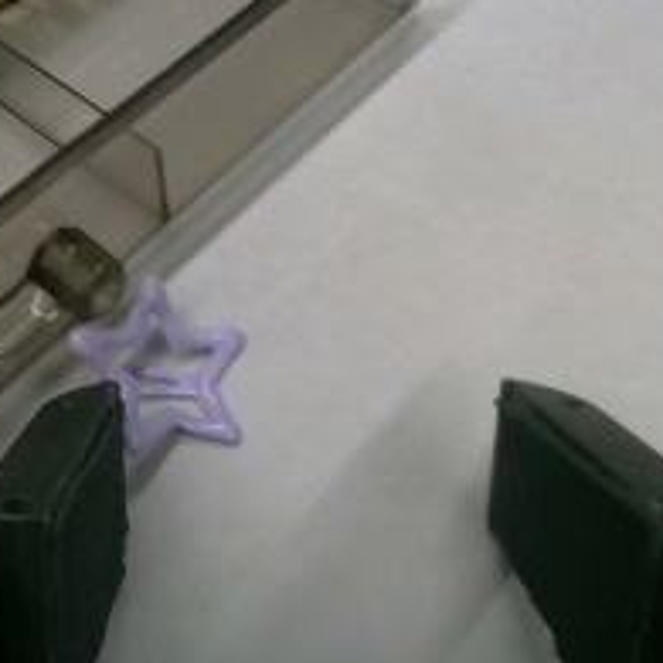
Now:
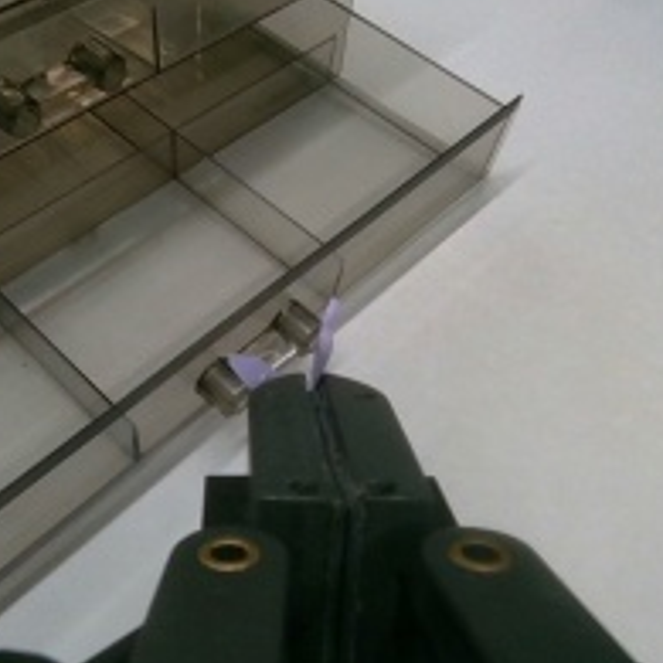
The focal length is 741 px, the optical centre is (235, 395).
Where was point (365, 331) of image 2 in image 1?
[221, 270]
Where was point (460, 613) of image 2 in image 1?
on the gripper
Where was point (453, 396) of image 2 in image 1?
[361, 363]
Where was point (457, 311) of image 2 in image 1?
[368, 222]
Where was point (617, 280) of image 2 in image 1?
[619, 153]
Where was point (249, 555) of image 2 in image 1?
on the gripper
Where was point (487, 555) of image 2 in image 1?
on the gripper
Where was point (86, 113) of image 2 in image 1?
out of view
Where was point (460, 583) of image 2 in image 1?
on the gripper
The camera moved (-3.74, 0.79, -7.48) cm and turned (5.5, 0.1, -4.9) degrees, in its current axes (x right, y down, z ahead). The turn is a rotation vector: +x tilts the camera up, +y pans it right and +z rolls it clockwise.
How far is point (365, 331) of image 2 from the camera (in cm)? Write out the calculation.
In image 1: (221, 270)
Lens distortion: small
Without the rotation = (221, 270) rotated by (-5.5, -0.1, 4.9) degrees = (227, 341)
Shift in x = 227 − 365 = -138 px
Pixels from centre = 227 − 235 = -8 px
Depth = (focal length × move right − pixels from centre × move ahead) / shift = (741 × (-3.74) − (-8) × (-7.48)) / (-138) = (-2771.34 − 59.84) / (-138) = -2831.18 / (-138) = 20.5 cm
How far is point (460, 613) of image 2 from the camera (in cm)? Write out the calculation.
In image 1: it moves with the camera, so can't triangulate
Estimated depth ≈ 6.4 cm
